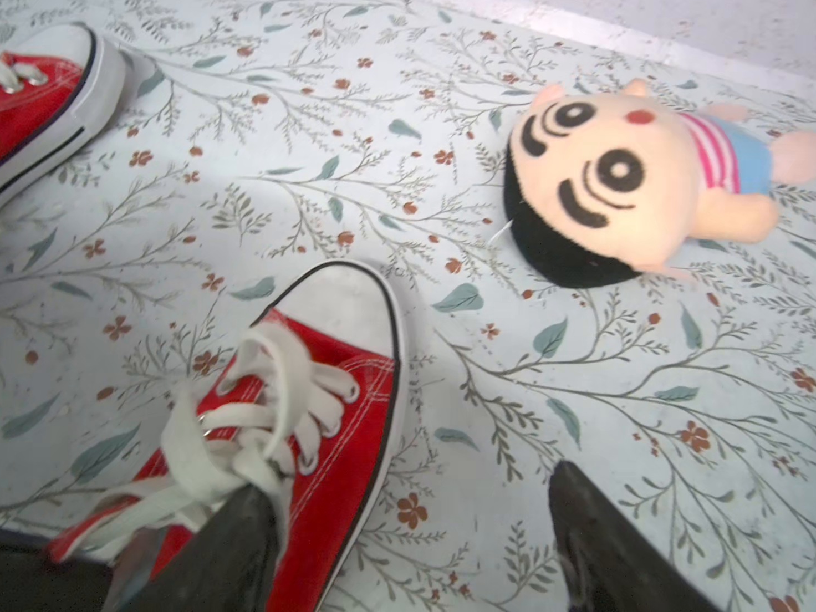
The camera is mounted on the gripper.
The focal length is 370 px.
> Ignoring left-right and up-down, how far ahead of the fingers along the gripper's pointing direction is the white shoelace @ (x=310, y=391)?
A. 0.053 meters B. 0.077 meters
A
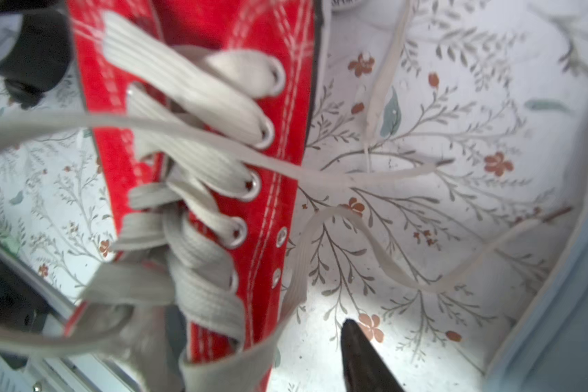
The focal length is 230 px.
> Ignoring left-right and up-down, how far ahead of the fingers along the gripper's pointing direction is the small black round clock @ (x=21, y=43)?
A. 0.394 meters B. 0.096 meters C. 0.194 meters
C
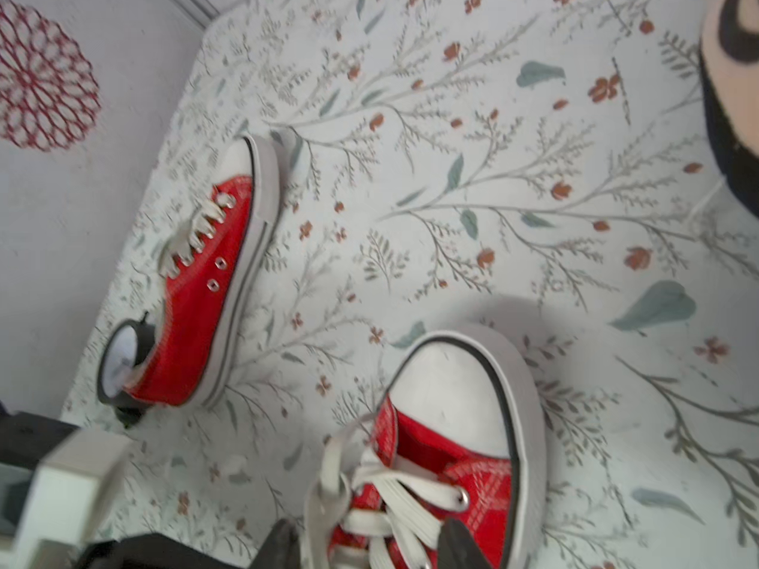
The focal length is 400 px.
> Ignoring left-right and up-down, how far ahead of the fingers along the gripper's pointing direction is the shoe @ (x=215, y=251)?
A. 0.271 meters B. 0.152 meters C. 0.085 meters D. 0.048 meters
A
